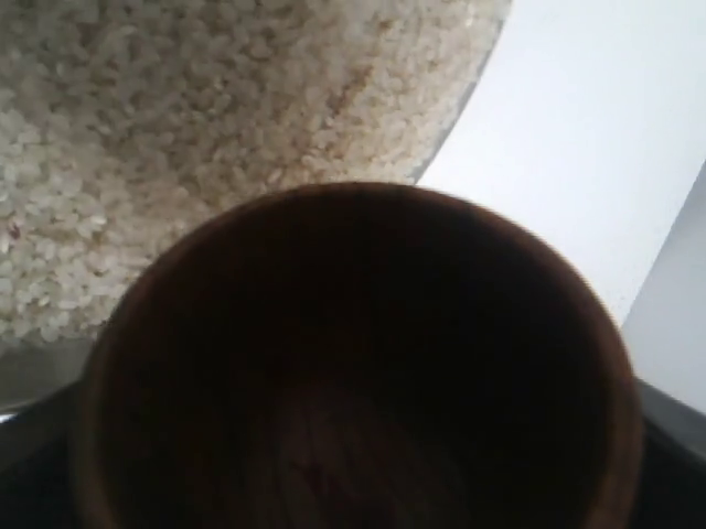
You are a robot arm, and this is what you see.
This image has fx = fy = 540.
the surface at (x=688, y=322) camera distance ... 434mm
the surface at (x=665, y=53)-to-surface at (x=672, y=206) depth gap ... 112mm
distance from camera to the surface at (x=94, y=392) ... 72mm
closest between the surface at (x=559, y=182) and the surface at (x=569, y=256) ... The surface at (x=559, y=182)
